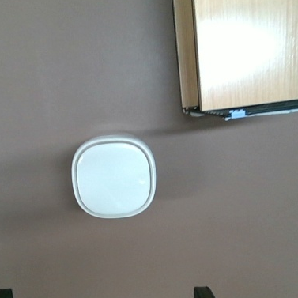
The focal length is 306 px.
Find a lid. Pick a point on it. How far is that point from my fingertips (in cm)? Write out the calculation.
Where the fingertips would meet: pixel (106, 284), depth ~ 15.5 cm
Lid: pixel (113, 175), depth ~ 47.9 cm
Ahead = object depth - fingertip depth = 47.9 - 15.5 = 32.4 cm
Right of the fingertips ~ -1.0 cm
Down from the fingertips ~ -6.0 cm
Distance = sqrt(ahead**2 + right**2 + down**2) = sqrt(32.4**2 + (-1.0)**2 + (-6.0)**2) = 33.0 cm
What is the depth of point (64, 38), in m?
0.556
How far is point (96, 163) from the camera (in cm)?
47.4
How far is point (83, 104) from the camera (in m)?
0.584
